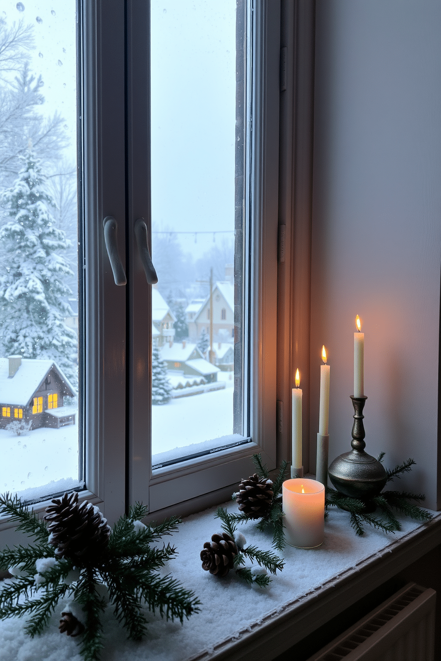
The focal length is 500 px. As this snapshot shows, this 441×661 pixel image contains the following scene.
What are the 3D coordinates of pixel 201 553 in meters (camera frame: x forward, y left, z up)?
(0.79, 0.03, -0.36)

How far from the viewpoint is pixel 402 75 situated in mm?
1047

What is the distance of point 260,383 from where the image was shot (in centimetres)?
118

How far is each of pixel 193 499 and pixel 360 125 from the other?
0.91m

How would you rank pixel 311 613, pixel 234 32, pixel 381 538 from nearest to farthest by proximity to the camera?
pixel 311 613
pixel 381 538
pixel 234 32

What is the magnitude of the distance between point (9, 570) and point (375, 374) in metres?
0.81

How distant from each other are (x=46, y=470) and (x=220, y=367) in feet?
1.47

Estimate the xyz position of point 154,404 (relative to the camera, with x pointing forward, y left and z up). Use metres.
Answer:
(1.00, 0.13, -0.15)

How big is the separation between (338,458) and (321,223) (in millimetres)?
561

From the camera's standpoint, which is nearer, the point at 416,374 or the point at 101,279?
the point at 101,279

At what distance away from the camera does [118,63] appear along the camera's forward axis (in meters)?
0.87

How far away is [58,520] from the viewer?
0.66m

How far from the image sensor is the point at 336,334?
120 centimetres

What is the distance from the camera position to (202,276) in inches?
42.8

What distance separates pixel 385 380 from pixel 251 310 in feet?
1.12

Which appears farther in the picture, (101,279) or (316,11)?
(316,11)

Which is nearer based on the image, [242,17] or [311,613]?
[311,613]

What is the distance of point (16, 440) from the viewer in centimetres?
80

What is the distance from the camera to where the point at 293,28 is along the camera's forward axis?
119 cm

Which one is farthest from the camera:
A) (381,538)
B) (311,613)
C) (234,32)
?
(234,32)

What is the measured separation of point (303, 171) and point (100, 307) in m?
0.64

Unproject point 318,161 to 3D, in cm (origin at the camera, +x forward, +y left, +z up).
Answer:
(123, -24, 42)

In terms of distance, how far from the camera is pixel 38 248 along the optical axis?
0.81 metres
